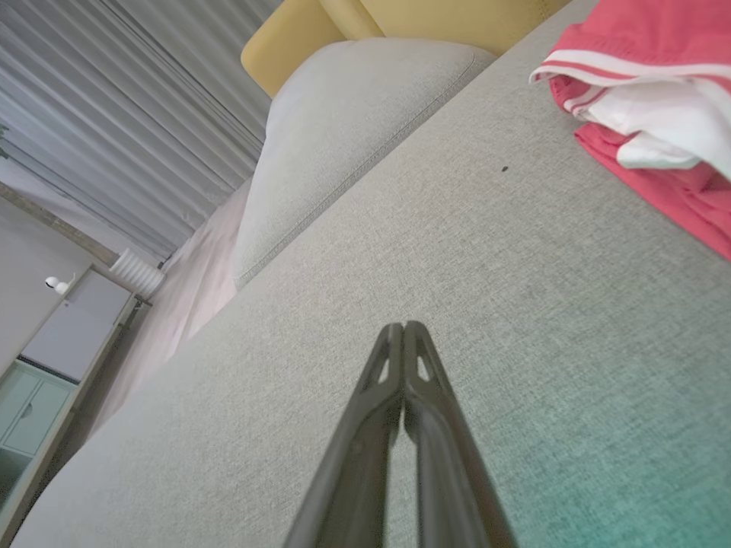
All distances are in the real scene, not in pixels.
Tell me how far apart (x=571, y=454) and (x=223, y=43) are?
3729 millimetres

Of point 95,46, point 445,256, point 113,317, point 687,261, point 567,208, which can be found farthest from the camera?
point 95,46

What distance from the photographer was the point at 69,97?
3.19 metres

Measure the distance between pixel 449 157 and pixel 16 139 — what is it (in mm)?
4309

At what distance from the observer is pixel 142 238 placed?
12.487 feet

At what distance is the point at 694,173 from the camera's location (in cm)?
11.8

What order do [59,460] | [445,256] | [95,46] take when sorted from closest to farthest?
1. [445,256]
2. [59,460]
3. [95,46]

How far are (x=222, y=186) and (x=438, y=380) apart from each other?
3895mm

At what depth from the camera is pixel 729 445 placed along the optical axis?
0.271 ft

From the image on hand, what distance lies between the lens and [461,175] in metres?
0.24

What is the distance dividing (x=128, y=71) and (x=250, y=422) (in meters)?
3.80

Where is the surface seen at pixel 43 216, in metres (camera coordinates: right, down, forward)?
(-2.347, -0.416, 2.922)

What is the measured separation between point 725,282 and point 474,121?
21.4 centimetres

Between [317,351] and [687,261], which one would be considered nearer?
[687,261]

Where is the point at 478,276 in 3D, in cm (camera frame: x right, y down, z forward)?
(5.3, 0.1, 17.3)

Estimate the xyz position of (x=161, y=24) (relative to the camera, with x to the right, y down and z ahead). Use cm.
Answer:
(-152.3, -186.3, 302.8)

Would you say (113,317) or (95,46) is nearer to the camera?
(113,317)

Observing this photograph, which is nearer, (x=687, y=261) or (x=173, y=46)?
(x=687, y=261)

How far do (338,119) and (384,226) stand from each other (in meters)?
0.47

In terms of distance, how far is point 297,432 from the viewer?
0.19m

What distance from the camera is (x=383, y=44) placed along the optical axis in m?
0.94

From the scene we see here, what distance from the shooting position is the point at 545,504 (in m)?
0.10

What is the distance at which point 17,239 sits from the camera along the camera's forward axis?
283.1 cm
